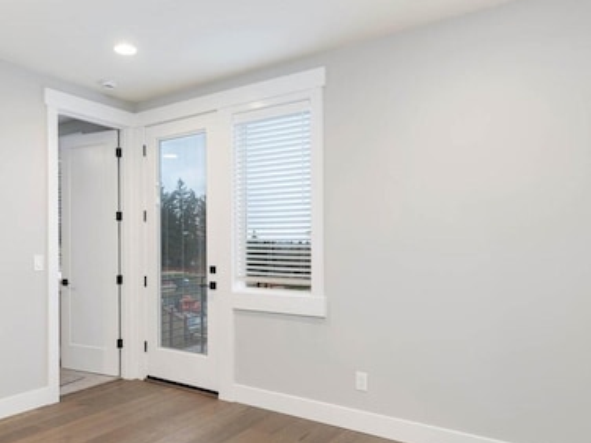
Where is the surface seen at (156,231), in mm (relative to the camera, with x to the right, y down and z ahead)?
(-1341, 99, 4443)

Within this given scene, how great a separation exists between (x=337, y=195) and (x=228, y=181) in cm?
99

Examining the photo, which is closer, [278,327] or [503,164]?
[503,164]

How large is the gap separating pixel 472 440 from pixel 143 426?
7.11 feet

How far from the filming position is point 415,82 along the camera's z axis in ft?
10.7

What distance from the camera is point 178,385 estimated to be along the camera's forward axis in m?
4.25

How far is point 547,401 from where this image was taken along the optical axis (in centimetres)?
280

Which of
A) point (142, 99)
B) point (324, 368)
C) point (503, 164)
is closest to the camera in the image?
point (503, 164)

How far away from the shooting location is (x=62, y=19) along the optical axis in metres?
2.84

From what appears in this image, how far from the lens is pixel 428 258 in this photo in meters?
3.17

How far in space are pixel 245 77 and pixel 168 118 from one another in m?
0.89

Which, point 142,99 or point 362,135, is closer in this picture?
point 362,135

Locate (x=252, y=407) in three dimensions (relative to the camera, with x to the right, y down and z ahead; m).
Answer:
(-0.35, 1.49, 3.75)

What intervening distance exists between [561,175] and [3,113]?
3.76 m

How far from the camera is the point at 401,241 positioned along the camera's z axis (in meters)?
3.27

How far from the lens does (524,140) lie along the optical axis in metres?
2.92

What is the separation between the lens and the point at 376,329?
333 centimetres

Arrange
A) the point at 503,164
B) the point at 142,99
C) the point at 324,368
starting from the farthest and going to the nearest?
the point at 142,99
the point at 324,368
the point at 503,164

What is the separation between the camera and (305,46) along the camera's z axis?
11.3ft

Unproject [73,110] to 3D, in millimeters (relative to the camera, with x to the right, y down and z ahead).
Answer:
(-1924, -957, 3946)

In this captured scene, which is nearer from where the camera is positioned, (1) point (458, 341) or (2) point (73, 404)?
(1) point (458, 341)

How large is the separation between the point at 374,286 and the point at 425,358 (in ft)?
1.82

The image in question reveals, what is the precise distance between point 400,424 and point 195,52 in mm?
2941
